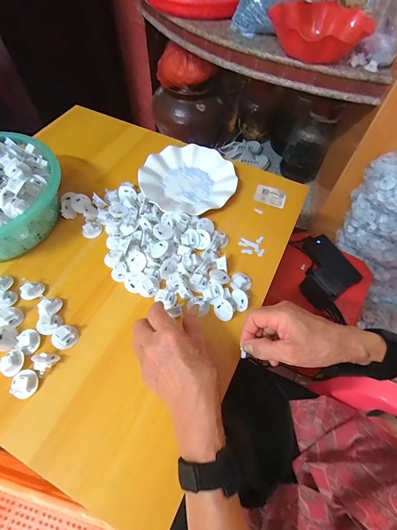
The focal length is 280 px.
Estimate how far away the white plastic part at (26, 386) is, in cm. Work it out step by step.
Opposite edges: (24, 369), (24, 399)
Actual size ≈ 3.7 cm
Size in the image = 399 - 369 = 30 px
Depth = focal length * actual size / size in the image = 280 * 3.7 / 30 = 34.5 cm
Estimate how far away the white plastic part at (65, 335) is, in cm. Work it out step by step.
Opposite edges: (51, 337), (79, 337)
Actual size ≈ 3.8 cm
Size in the image = 79 - 51 = 28 px
Depth = focal length * actual size / size in the image = 280 * 3.8 / 28 = 38.0 cm
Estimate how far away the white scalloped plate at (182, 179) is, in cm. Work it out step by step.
Opposite edges: (138, 179), (237, 179)
Actual size ≈ 19.5 cm
Size in the image = 237 - 138 = 99 px
Depth = focal length * actual size / size in the image = 280 * 19.5 / 99 = 55.2 cm
